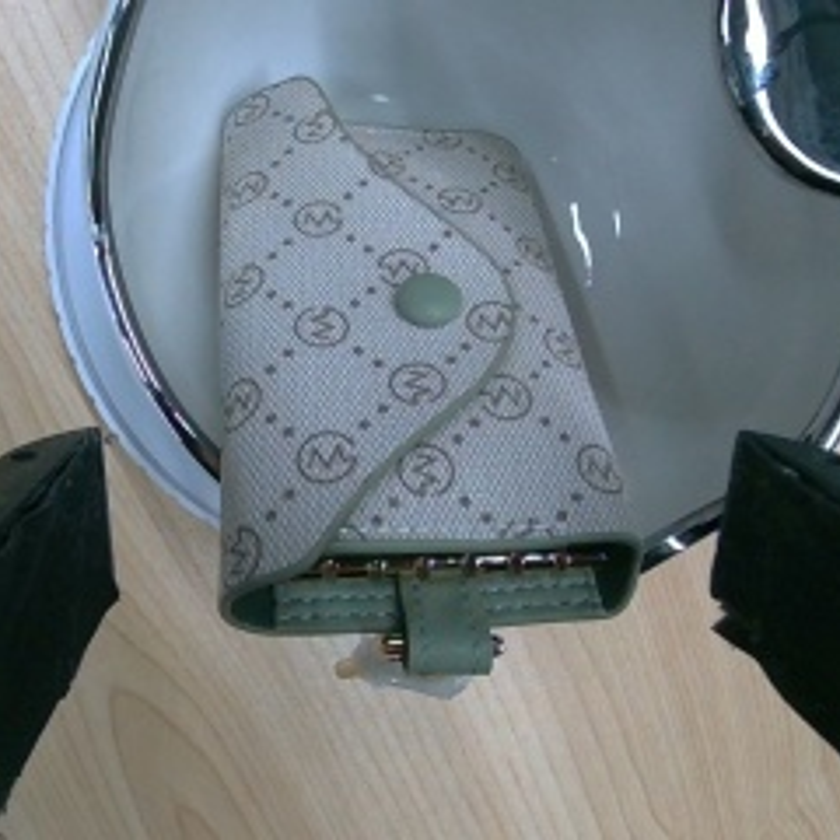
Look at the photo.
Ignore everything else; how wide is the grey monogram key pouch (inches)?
2.3 inches

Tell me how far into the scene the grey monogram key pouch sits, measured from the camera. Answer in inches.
4.2 inches

